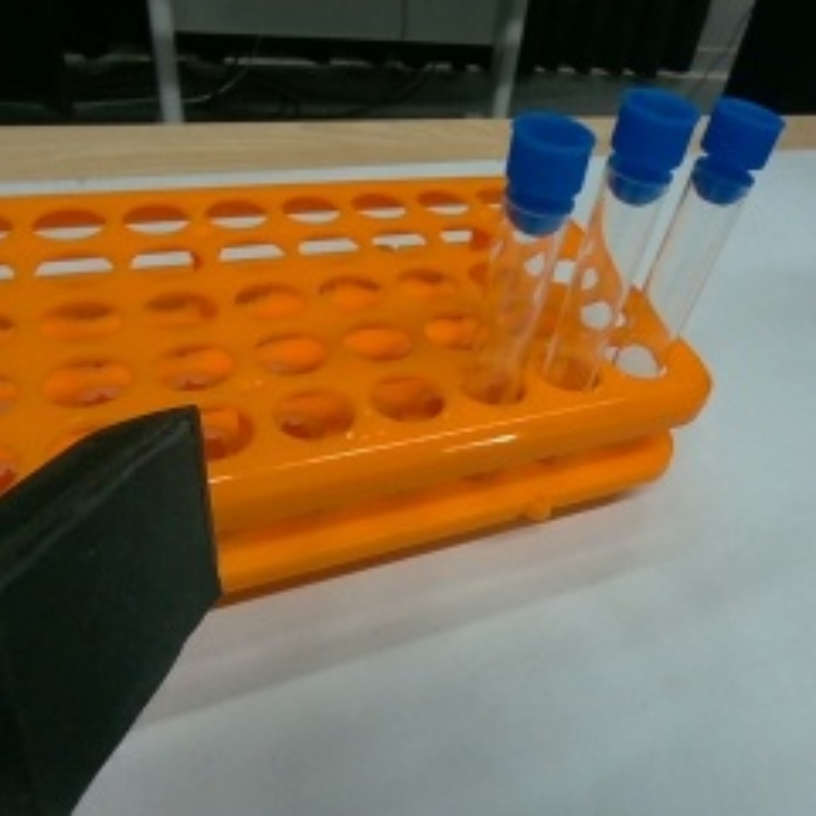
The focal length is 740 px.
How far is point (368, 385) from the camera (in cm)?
17.8
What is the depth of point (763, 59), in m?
1.403
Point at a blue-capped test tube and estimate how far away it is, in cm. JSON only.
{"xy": [549, 147], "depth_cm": 13.4}
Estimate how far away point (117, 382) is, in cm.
16.7
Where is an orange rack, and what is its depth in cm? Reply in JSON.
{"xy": [18, 317], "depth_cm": 17.4}
